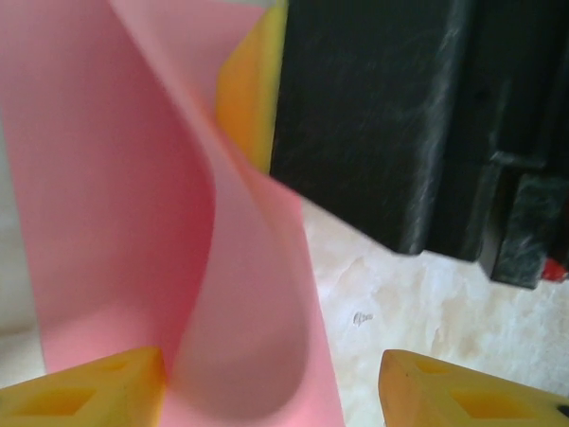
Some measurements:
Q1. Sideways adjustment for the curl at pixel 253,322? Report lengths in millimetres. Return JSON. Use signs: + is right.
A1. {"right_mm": -8}

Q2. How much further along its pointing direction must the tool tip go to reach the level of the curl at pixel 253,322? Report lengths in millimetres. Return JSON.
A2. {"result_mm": 46}

